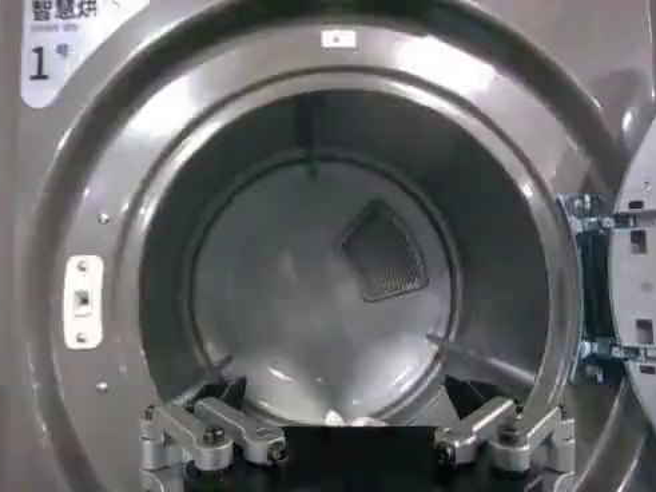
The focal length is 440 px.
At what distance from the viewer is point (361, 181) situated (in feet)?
0.657

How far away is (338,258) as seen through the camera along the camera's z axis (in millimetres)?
203

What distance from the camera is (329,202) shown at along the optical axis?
20.1 centimetres

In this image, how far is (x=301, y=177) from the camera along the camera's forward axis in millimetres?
200

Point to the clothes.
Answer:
[354, 420]
